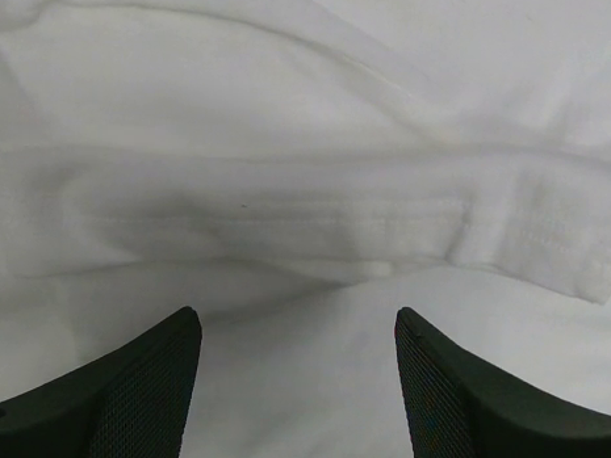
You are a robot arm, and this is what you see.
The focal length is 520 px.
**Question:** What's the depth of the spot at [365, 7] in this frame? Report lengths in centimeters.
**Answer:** 14.7 centimeters from the camera.

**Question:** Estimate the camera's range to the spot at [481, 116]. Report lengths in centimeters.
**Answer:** Its depth is about 16.0 centimeters.

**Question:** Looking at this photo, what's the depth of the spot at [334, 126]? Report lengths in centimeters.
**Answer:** Approximately 15.0 centimeters.

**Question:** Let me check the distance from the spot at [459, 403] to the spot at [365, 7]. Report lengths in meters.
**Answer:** Looks like 0.112 meters.

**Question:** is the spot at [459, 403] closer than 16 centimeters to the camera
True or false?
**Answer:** True

